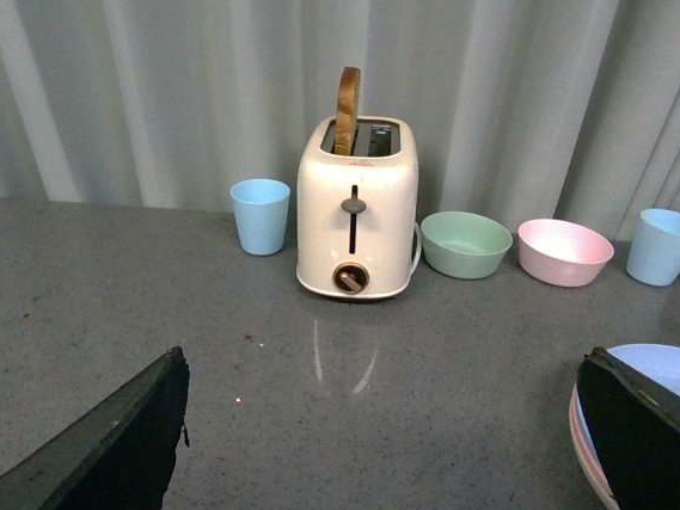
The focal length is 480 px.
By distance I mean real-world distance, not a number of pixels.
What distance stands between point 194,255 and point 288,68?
28.9 cm

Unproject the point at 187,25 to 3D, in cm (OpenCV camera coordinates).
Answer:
(-20.7, -31.1, 64.8)

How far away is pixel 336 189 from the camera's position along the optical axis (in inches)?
18.88

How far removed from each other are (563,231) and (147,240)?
59.9 cm

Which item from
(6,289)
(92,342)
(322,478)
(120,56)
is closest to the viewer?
(322,478)

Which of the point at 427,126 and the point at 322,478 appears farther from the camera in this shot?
the point at 427,126

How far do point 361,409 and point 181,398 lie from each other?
1.152 ft

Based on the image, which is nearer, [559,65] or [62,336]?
[62,336]

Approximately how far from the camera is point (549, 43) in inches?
23.59

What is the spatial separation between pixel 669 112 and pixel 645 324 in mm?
286

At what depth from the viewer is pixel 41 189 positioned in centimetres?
80.0

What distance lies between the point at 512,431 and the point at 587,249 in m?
0.350

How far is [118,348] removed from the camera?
484mm

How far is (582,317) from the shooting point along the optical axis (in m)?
0.555

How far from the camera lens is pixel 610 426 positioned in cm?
8.9

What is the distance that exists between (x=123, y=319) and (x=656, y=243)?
0.649 metres

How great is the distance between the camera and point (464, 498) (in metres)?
0.351

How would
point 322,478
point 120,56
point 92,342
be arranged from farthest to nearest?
point 120,56 > point 92,342 > point 322,478

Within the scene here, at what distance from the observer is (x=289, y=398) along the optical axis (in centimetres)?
43.3

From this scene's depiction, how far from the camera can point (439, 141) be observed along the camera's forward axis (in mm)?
688

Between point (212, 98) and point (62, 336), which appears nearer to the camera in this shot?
point (62, 336)

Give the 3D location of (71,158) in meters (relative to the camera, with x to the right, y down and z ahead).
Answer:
(-0.417, -0.150, 0.738)

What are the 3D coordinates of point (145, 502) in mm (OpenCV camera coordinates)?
(-34, 43, 81)
